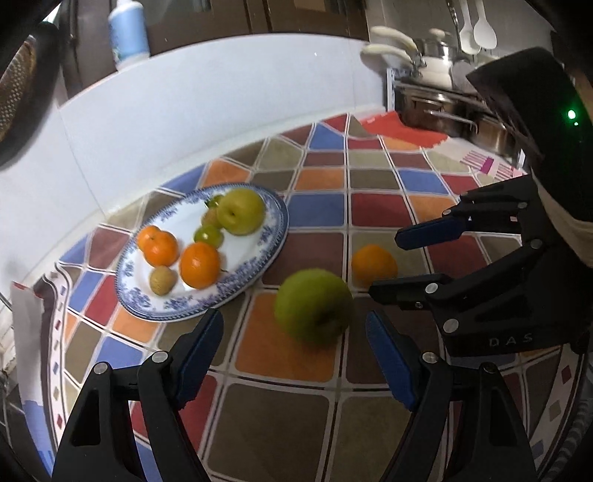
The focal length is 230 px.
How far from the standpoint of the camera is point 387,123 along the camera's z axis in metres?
0.491

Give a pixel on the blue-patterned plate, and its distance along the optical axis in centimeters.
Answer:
[259, 260], 19.8 centimeters

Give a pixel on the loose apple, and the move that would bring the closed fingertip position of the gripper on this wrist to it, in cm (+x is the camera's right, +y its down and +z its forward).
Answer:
(314, 305), offset (1.2, -0.4, -0.3)

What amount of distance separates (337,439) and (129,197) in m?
0.393

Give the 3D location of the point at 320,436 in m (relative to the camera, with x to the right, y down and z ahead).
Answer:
(0.016, 0.111, 0.102)

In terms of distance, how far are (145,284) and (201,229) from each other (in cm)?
8.7

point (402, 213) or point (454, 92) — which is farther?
point (454, 92)

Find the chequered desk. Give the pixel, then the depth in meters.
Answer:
[282, 415], 0.115 meters

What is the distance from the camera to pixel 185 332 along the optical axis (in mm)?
166

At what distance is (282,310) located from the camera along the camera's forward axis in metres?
0.133

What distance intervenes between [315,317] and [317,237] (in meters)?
0.115

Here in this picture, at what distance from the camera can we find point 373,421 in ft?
0.341

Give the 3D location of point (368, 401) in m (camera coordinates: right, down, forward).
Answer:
(0.047, 0.093, 0.114)

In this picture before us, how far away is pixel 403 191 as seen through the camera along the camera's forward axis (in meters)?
0.269

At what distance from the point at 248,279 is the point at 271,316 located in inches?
1.43

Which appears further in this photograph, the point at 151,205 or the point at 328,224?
the point at 151,205

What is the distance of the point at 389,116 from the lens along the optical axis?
0.506 m

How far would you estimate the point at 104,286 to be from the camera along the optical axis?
219 mm

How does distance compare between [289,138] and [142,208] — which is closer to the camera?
[142,208]

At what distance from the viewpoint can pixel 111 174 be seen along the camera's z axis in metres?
0.249
